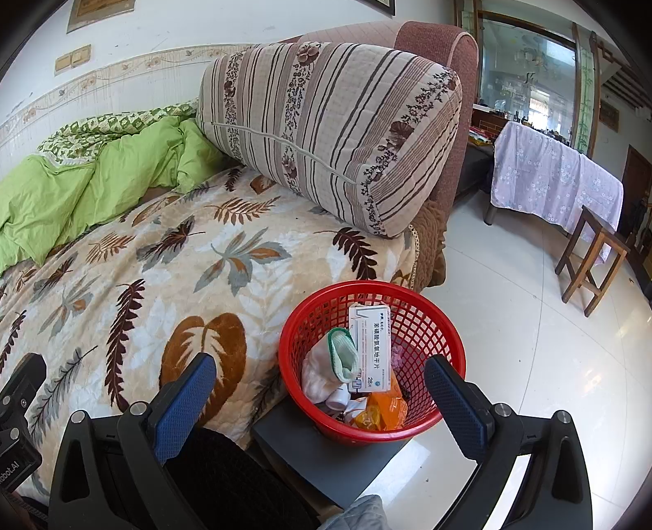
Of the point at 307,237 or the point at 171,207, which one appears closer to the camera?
the point at 307,237

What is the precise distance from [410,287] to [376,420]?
1.198 feet

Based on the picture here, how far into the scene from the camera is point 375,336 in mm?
302

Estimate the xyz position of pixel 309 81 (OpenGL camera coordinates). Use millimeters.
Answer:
(-28, 343, -379)

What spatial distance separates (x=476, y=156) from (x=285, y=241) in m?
1.837

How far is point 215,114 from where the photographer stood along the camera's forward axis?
60.2 centimetres

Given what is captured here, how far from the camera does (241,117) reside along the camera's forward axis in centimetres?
55.3

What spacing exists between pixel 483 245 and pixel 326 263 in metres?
1.275

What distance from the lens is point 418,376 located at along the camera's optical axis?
314 millimetres

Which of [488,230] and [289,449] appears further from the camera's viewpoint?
[488,230]

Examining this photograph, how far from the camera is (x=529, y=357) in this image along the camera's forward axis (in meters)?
0.675

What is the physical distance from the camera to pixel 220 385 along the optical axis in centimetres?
23.9

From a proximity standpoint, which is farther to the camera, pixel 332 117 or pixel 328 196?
pixel 328 196

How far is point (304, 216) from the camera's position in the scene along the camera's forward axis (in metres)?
0.495

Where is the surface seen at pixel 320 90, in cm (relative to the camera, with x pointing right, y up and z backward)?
(-0.7, 31.0, -37.1)

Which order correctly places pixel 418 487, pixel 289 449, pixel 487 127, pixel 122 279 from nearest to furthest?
pixel 289 449 → pixel 122 279 → pixel 418 487 → pixel 487 127

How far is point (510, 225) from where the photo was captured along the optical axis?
1.530 m

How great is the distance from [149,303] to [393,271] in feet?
1.306

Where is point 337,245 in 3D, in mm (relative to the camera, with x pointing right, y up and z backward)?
(20, 33, -419)

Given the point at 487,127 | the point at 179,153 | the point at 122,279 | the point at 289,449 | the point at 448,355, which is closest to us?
the point at 448,355

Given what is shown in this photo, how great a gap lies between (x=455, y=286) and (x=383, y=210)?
785mm

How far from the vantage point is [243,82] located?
484 millimetres

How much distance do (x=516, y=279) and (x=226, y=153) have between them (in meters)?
1.419
